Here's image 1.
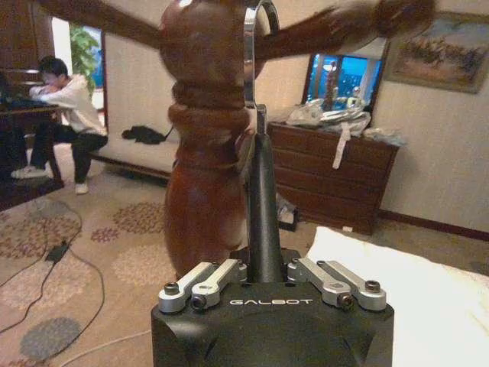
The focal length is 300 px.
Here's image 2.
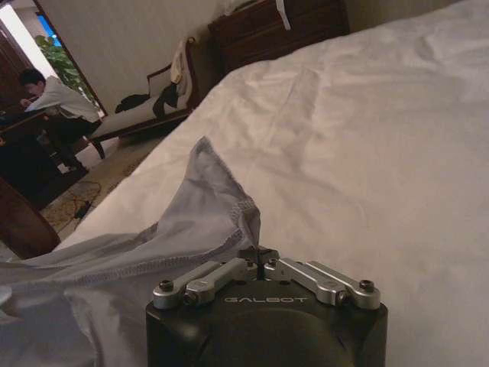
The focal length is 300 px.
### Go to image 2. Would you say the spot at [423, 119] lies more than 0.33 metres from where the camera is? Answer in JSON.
{"result": true}

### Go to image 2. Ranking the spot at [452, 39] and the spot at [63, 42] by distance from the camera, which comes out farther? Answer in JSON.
{"result": "spot at [63, 42]"}

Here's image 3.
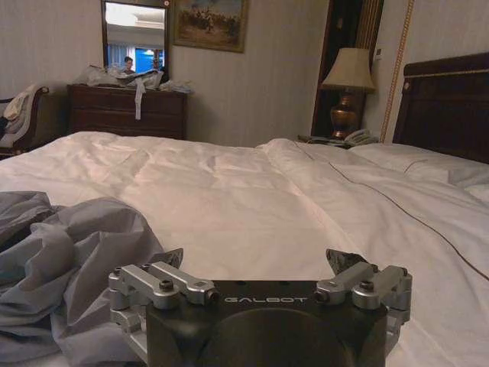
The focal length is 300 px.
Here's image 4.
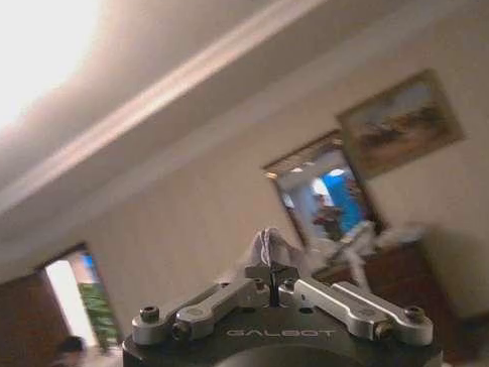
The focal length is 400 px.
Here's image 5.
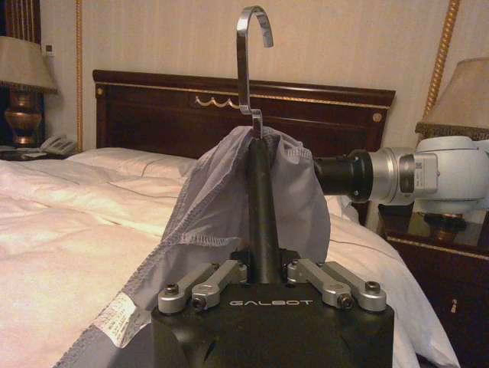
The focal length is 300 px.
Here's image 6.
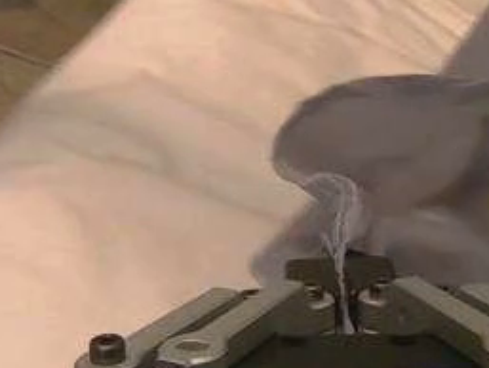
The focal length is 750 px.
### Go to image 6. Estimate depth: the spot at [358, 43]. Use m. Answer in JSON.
{"result_m": 0.67}

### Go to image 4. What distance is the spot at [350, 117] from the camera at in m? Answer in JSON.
{"result_m": 3.11}

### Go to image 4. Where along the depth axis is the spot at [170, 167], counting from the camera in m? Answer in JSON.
{"result_m": 3.68}

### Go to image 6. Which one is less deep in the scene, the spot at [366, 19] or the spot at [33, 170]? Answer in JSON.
{"result": "spot at [33, 170]"}

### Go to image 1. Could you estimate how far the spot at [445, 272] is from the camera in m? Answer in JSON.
{"result_m": 1.32}

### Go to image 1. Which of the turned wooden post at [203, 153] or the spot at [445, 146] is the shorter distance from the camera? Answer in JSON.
{"result": "turned wooden post at [203, 153]"}

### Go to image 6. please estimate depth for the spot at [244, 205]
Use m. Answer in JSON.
{"result_m": 0.41}

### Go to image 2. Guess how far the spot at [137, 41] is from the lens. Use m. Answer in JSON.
{"result_m": 3.60}

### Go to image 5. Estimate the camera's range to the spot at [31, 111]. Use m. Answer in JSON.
{"result_m": 2.20}

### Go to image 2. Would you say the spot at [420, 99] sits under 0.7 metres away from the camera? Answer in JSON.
{"result": true}

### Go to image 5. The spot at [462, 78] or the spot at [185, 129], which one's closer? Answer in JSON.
{"result": "spot at [462, 78]"}

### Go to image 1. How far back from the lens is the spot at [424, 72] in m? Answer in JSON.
{"result_m": 2.81}

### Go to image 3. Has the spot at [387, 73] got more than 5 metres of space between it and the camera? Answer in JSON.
{"result": false}

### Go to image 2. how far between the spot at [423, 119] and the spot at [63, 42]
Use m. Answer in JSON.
{"result_m": 4.65}

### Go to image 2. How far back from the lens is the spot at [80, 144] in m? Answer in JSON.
{"result_m": 4.23}

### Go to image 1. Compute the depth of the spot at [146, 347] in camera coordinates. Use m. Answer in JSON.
{"result_m": 1.49}

